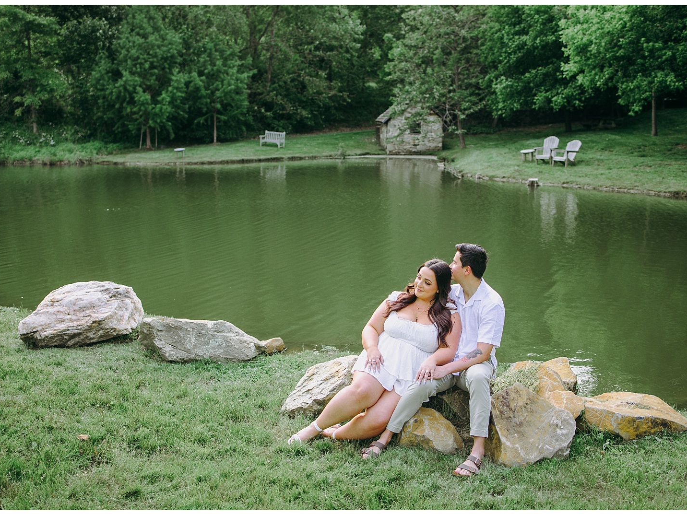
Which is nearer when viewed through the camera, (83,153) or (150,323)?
(150,323)

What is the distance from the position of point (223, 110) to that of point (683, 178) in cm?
2947

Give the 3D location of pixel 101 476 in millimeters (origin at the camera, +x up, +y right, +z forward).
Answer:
(-1476, -1627, 3807)

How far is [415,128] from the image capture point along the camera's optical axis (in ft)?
115

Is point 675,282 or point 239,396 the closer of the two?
point 239,396

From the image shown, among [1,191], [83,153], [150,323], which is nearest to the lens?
[150,323]

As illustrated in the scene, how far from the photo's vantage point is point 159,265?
38.4 feet

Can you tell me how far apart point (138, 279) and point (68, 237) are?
471cm

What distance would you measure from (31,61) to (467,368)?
130 feet

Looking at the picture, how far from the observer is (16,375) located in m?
5.47

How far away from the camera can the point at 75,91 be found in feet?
128

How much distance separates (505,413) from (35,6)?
141ft

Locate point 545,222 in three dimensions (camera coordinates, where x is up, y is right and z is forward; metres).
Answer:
(0.97, 5.54, 15.46)

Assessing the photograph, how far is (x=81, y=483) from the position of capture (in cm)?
370

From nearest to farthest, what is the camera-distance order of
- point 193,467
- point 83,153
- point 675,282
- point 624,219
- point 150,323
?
point 193,467 < point 150,323 < point 675,282 < point 624,219 < point 83,153

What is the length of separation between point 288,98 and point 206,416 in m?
41.7

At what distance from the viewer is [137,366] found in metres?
6.00

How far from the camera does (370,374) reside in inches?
176

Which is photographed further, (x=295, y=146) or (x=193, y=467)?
(x=295, y=146)

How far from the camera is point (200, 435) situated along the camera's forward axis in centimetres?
443

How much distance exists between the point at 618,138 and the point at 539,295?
21.6 m

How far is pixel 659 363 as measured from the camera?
23.2 feet

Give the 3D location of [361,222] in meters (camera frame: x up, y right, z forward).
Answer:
(0.97, 0.49, 15.77)
